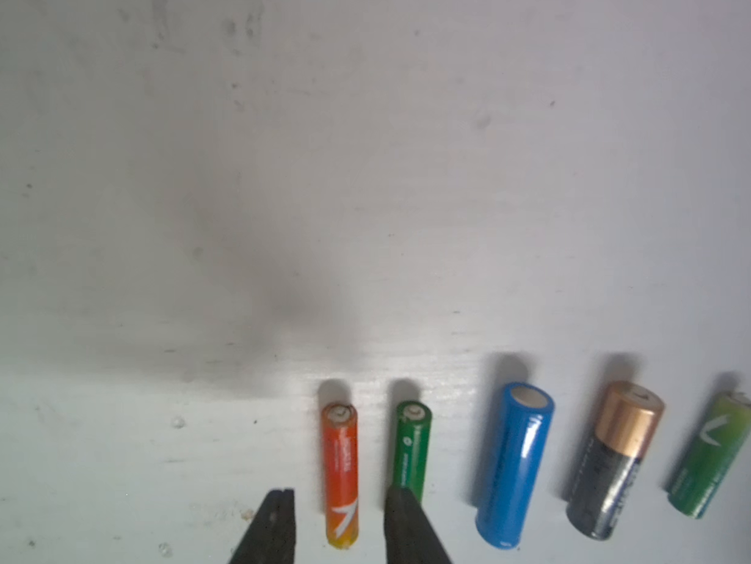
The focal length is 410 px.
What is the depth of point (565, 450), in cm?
13.5
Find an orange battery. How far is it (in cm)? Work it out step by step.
Location: (341, 473)
Opposite edges: (338, 402), (341, 548)
Size in pixels = sqrt((341 - 338)**2 + (548 - 402)**2) = 146 px
True size ~ 4.4 cm
Depth = focal length * true size / size in pixels = 410 * 4.4 / 146 = 12.4 cm
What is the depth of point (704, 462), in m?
0.136
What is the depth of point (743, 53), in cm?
9.9
